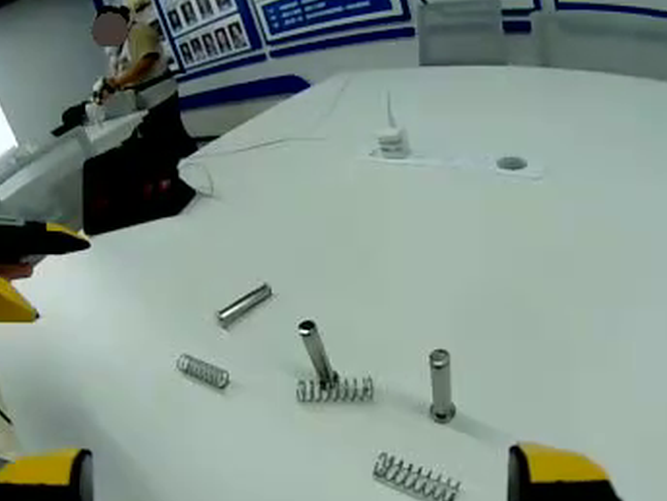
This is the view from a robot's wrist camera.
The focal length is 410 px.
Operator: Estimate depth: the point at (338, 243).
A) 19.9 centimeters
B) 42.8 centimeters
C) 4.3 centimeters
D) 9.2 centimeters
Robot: B) 42.8 centimeters
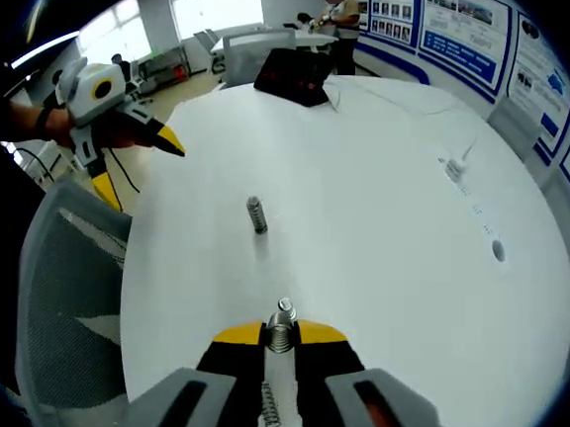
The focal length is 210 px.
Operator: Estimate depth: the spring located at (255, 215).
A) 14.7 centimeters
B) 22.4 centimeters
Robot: B) 22.4 centimeters
